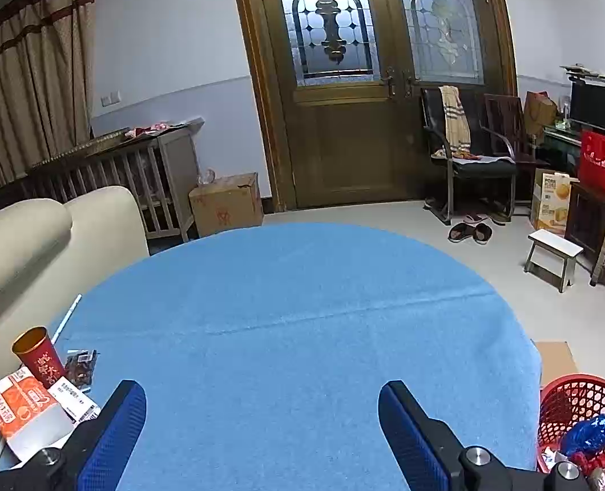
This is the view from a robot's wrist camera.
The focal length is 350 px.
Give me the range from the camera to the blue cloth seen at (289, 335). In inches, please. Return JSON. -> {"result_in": 18.6}
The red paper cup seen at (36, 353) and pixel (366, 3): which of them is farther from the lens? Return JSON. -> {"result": "pixel (366, 3)"}
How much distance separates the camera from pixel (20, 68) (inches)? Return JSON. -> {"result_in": 80.3}
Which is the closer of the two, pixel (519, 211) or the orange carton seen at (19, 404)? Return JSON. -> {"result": "orange carton seen at (19, 404)"}
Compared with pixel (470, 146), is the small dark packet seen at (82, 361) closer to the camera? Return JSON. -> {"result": true}
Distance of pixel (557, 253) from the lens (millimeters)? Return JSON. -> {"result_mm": 1481}
